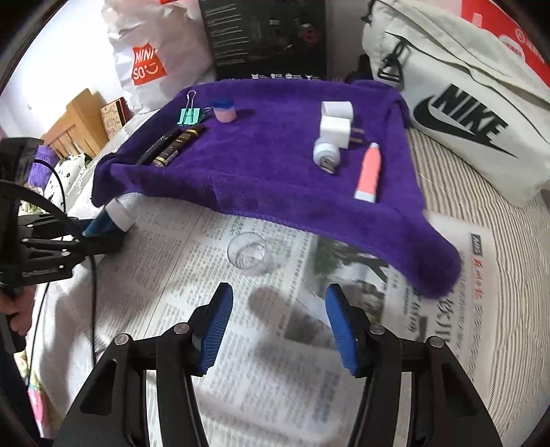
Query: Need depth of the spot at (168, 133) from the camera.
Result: I'd estimate 23.8 centimeters.
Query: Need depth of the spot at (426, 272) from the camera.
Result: I'd estimate 11.3 centimeters.
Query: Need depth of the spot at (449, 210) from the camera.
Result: I'd estimate 15.3 centimeters.
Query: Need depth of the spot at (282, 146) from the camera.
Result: I'd estimate 20.5 centimeters.
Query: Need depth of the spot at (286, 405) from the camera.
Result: I'd estimate 9.7 centimeters.
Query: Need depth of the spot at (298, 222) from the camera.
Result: I'd estimate 14.9 centimeters.
